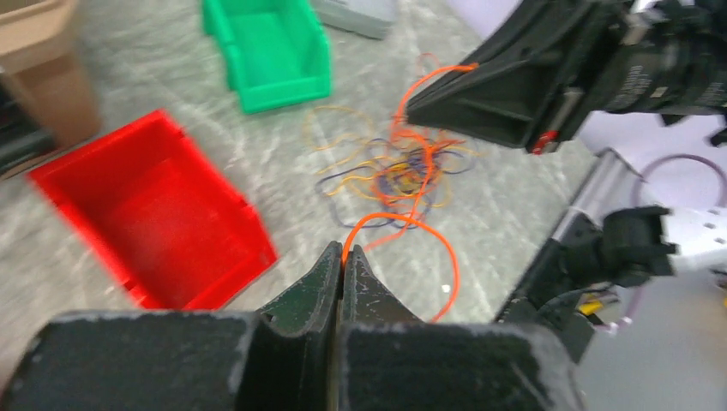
distance camera the surface at column 163, row 190
Answer: The depth is 40 centimetres.
distance camera the surface at column 397, row 41
Answer: The depth is 61 centimetres.
distance camera the surface at column 51, row 33
Answer: The depth is 24 centimetres.
distance camera the surface at column 211, row 83
Answer: The depth is 46 centimetres.
